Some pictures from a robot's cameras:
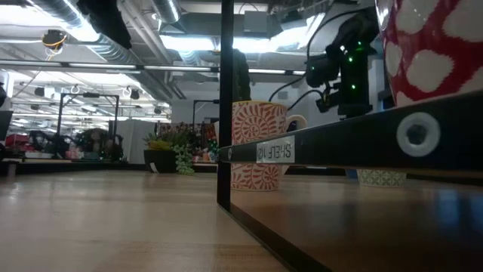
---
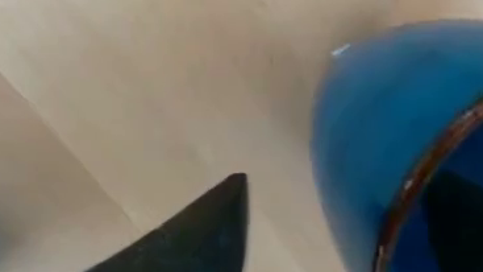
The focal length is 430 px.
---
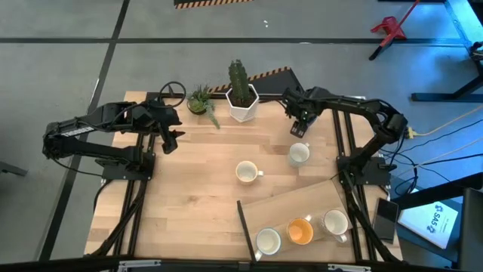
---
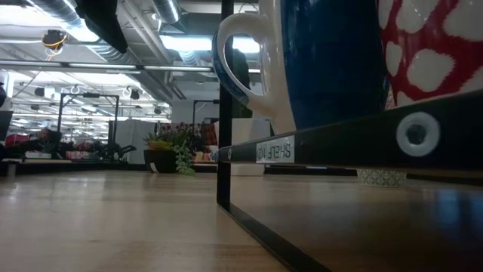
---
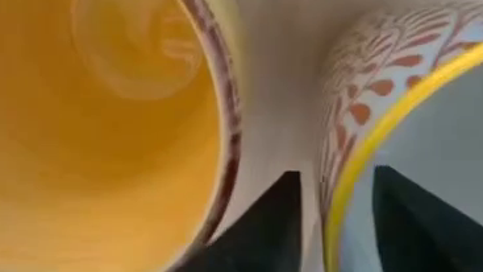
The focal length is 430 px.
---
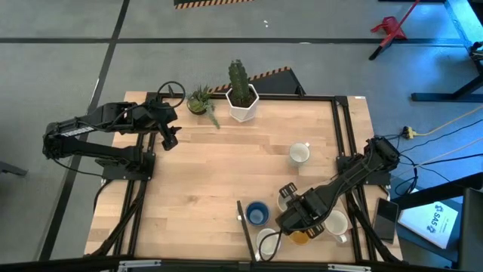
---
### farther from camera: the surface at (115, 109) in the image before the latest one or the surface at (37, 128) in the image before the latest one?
The surface at (115, 109) in the image before the latest one

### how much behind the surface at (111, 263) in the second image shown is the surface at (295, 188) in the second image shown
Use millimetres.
Roughly 114 mm

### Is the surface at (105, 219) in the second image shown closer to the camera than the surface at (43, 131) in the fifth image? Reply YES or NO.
NO

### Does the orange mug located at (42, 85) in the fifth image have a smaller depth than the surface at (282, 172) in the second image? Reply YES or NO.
YES

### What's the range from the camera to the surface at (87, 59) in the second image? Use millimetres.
Roughly 157 mm

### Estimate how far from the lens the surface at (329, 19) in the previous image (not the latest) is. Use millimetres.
Roughly 159 mm

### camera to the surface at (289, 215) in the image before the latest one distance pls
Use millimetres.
Roughly 80 mm

